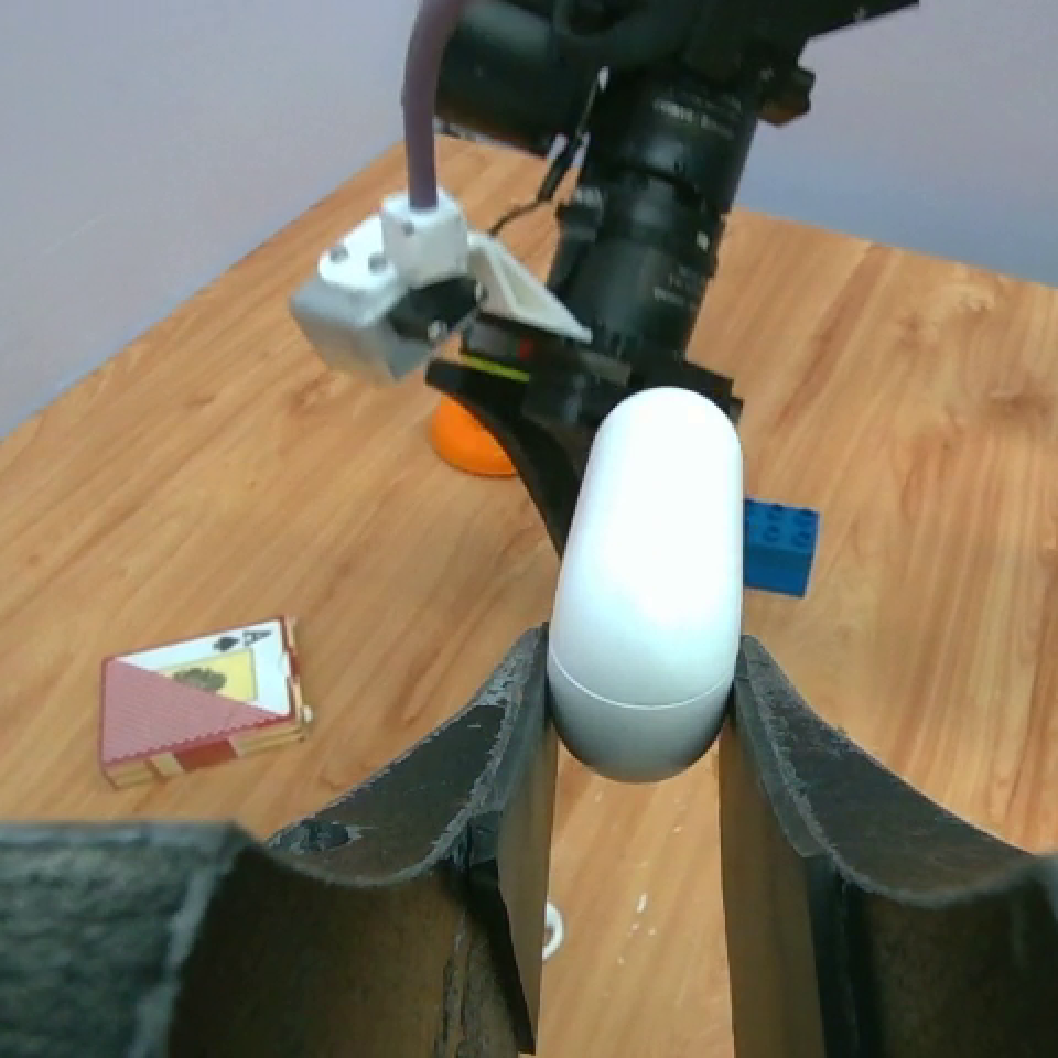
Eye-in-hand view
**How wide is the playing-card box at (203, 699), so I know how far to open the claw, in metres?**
0.091m

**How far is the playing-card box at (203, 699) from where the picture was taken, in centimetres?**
45.9cm

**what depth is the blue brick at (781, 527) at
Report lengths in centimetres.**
52.0cm

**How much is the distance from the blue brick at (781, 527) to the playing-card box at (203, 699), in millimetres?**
305mm

